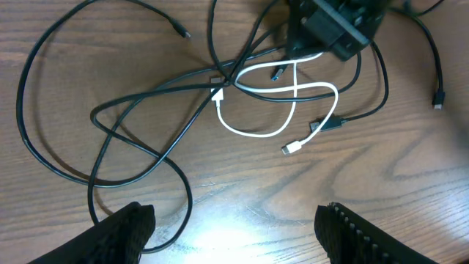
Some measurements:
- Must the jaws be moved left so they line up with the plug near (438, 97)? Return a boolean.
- False
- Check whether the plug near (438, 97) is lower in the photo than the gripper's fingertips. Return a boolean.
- False.
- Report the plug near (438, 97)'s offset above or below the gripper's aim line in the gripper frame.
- The gripper should go 0.036 m down.
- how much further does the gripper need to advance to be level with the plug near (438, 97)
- 0.267 m along the approach axis.
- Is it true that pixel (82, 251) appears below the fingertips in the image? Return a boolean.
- True.
